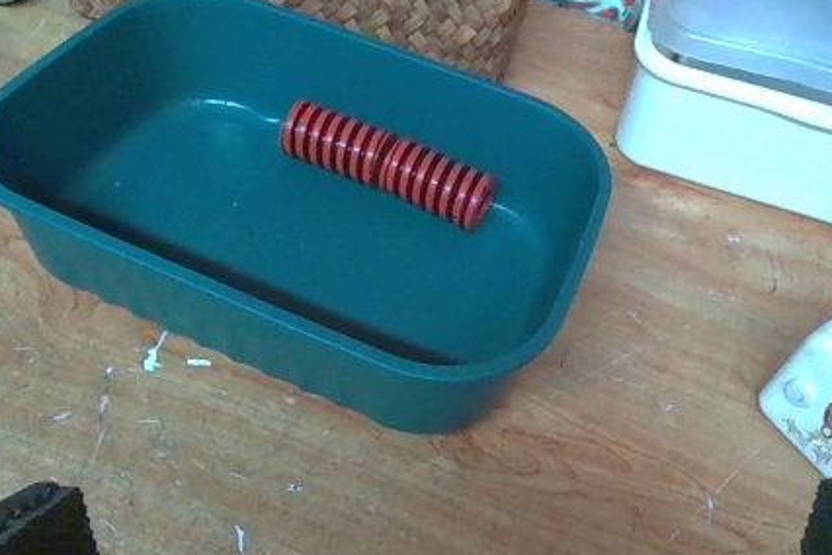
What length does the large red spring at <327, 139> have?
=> Around 10.8 centimeters long.
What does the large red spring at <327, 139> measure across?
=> It measures about 2.6 centimeters.
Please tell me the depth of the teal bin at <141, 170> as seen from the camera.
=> About 37.0 centimeters from the camera.
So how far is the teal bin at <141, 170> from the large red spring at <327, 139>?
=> approx 9.2 centimeters
